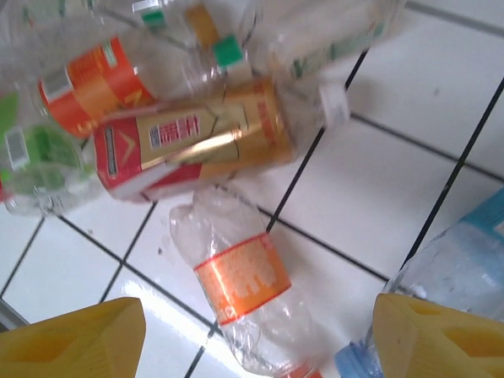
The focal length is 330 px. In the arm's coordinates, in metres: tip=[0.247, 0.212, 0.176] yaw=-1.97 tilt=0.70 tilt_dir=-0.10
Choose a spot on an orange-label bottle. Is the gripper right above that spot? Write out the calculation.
Orange-label bottle: pixel (238, 279)
Spot straight below the gripper: (310, 276)
Gap right in the image ~ -0.039 m
Gap up in the image ~ 0.001 m
Image right, in the arm's axes = (cos(yaw), sin(yaw)) = (cos(-1.97), sin(-1.97)) = (-0.389, -0.921)
Image up, in the arm's axes = (-sin(yaw), cos(yaw)) = (0.921, -0.389)
Move = gap right * image right + gap up * image up = -0.039 * (-0.389, -0.921) + 0.001 * (0.921, -0.389) = (0.016, 0.036) m
New position = tip + move = (0.247, 0.212) + (0.016, 0.036) = (0.263, 0.248) m
Distance to move = sqrt(0.016**2 + 0.036**2) = 0.039 m
Lined up (within 0.02 m)? 0.039 >= 0.02, so no
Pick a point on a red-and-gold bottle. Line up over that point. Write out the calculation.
Red-and-gold bottle: pixel (192, 145)
Spot straight below the gripper: (310, 276)
Gap right in the image ~ -0.067 m
Gap up in the image ~ 0.088 m
Image right, in the arm's axes = (cos(yaw), sin(yaw)) = (cos(-1.97), sin(-1.97)) = (-0.389, -0.921)
Image up, in the arm's axes = (-sin(yaw), cos(yaw)) = (0.921, -0.389)
Move = gap right * image right + gap up * image up = -0.067 * (-0.389, -0.921) + 0.088 * (0.921, -0.389) = (0.107, 0.027) m
New position = tip + move = (0.247, 0.212) + (0.107, 0.027) = (0.354, 0.239) m
Distance to move = sqrt(0.107**2 + 0.027**2) = 0.110 m
Lined up already (within 0.02 m)? 0.110 >= 0.02, so no
